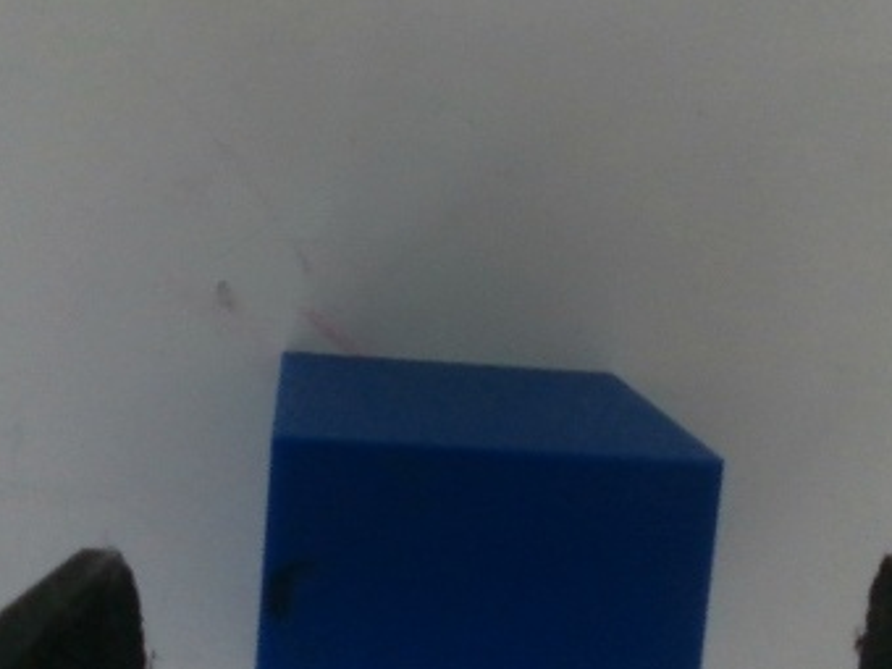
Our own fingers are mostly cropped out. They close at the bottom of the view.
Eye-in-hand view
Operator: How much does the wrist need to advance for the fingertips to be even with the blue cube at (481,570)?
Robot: That'd be 0.4 inches.
